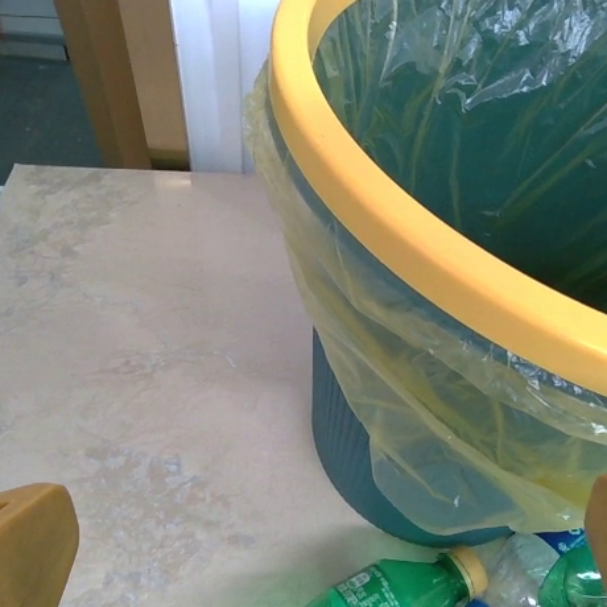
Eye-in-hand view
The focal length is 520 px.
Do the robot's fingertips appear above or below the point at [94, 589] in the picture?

above

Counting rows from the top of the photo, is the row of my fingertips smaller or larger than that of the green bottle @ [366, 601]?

smaller

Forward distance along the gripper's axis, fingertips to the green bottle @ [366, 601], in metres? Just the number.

0.124

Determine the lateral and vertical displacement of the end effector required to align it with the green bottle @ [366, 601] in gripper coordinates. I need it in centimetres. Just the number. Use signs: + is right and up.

(2.4, -20.8)

